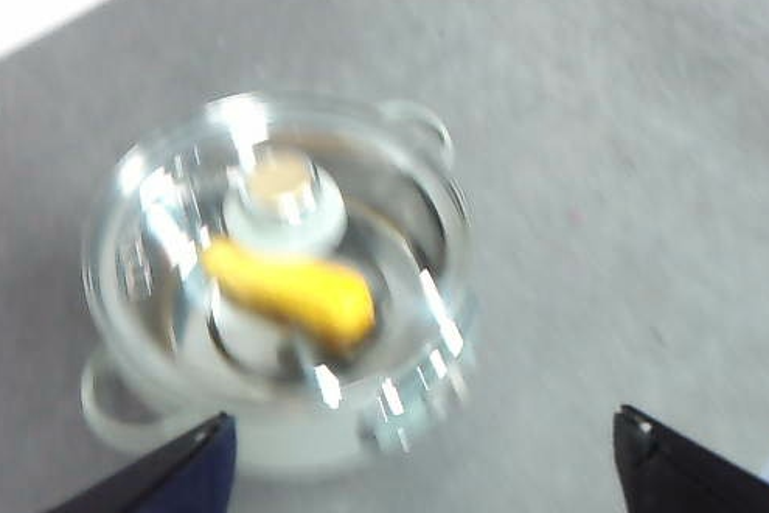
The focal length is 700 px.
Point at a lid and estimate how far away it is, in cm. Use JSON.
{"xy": [151, 226], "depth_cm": 45.7}
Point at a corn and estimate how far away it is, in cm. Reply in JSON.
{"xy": [297, 289], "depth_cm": 48.8}
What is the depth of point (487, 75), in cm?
71.9
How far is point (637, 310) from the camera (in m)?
0.59
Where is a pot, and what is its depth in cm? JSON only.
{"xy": [288, 445], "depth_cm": 43.6}
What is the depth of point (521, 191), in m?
0.65
